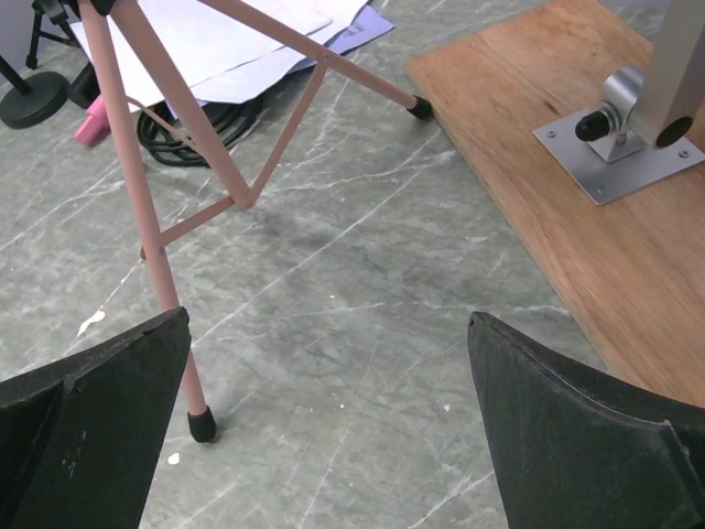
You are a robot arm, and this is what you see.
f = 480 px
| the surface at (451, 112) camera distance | 48.7 centimeters |
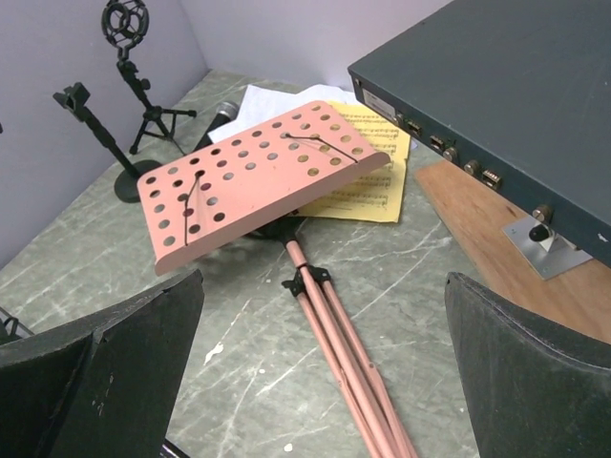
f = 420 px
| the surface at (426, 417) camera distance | 49.2 centimeters |
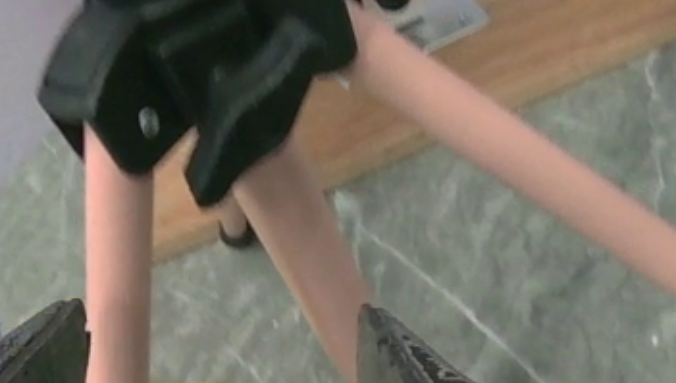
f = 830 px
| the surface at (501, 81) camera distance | 49.2 centimeters |
